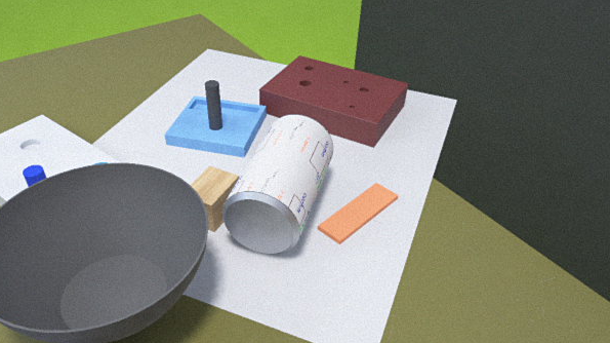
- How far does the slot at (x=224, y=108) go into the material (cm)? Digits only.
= 0.7
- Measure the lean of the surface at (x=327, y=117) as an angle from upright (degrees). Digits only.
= 0
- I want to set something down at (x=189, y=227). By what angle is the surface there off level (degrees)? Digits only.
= 62
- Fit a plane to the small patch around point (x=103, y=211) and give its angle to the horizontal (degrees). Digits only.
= 59
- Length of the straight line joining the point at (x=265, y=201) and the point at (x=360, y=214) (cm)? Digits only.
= 11.2
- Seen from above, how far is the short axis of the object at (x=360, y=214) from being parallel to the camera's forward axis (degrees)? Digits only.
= 47
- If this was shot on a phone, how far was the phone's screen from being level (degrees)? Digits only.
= 51
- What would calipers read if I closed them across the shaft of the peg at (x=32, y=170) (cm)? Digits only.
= 1.7
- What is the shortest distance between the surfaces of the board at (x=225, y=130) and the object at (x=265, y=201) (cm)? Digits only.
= 3.0
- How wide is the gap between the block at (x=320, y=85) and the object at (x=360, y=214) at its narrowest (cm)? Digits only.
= 6.3
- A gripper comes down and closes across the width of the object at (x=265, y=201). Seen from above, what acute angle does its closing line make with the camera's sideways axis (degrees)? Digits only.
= 14
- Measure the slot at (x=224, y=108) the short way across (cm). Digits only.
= 2.2
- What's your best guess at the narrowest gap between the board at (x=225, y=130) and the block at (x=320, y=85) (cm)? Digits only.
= 0.4
